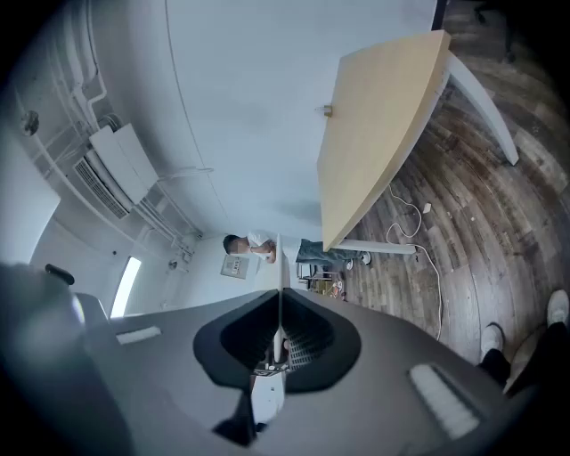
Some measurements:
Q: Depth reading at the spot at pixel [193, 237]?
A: about 3.08 m
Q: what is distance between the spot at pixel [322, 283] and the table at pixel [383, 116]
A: about 2.73 m
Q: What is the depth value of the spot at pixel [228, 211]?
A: about 2.47 m
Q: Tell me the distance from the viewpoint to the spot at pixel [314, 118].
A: about 0.98 m
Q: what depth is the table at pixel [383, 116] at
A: about 0.30 m
